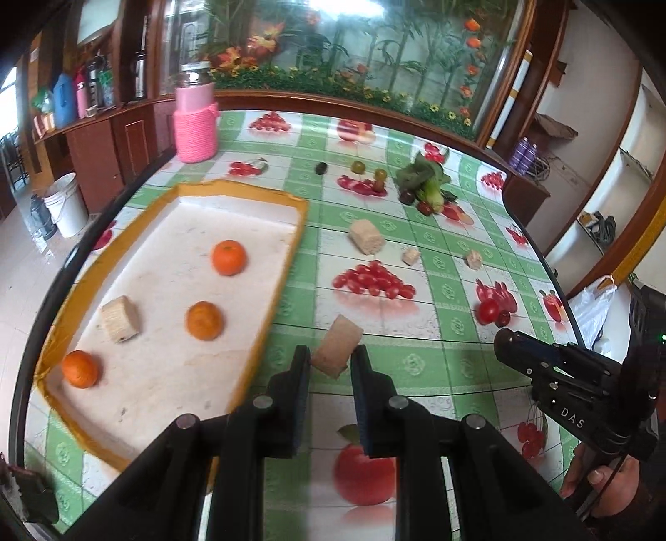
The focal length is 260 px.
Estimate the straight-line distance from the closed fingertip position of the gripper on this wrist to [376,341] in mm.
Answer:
113

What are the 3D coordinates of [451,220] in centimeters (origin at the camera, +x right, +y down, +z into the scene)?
(21.9, -11.8, 41.0)

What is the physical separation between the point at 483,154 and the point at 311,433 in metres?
1.536

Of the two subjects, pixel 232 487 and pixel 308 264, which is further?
pixel 308 264

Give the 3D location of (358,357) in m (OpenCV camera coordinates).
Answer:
(0.013, 0.030, 0.107)

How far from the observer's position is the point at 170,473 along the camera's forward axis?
0.042 meters

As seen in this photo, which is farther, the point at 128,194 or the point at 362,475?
the point at 128,194

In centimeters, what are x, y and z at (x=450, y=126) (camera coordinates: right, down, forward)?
(66.2, -87.4, 107.6)

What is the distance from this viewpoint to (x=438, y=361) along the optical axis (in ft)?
0.760

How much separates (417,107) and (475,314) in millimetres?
1252

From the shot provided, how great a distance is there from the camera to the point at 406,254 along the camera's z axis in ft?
0.980

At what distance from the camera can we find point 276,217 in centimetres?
29.5

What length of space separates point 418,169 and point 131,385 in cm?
49.7

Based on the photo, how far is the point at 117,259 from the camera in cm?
20.2

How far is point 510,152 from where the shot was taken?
1110mm

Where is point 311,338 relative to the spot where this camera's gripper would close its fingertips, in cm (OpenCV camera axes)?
(-1.5, 1.0, 9.2)

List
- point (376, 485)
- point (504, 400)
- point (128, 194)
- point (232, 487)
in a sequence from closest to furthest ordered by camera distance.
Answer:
1. point (232, 487)
2. point (376, 485)
3. point (504, 400)
4. point (128, 194)

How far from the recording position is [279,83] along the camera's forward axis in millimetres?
914

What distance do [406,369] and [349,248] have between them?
0.154 m

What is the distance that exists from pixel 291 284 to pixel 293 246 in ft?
0.137

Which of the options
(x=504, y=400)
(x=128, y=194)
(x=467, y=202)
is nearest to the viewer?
(x=504, y=400)

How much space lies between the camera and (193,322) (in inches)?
7.05

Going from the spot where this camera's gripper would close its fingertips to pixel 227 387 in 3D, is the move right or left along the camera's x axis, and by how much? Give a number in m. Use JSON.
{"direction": "left", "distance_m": 0.078}

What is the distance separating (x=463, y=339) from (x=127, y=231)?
0.389 metres

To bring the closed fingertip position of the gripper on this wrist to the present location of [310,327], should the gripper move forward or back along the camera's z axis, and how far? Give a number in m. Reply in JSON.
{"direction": "forward", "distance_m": 0.098}

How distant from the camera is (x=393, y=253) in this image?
0.314m

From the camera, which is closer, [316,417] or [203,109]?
[316,417]
